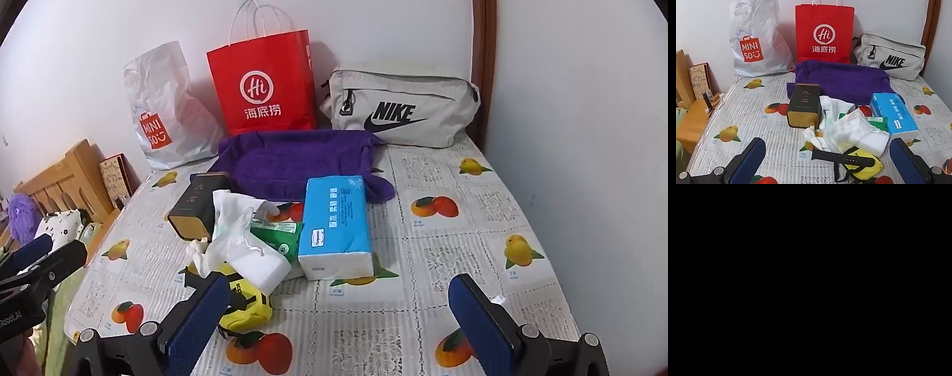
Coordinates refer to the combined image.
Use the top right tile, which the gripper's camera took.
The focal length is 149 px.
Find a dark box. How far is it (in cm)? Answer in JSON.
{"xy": [804, 106], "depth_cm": 35.6}
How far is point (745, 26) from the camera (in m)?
0.406
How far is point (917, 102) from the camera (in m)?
0.496
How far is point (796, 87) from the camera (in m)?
0.418
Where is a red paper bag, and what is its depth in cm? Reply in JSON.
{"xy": [824, 32], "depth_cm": 54.1}
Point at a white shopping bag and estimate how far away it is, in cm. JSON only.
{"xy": [756, 40], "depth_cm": 44.1}
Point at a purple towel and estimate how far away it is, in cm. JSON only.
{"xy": [842, 79], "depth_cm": 57.5}
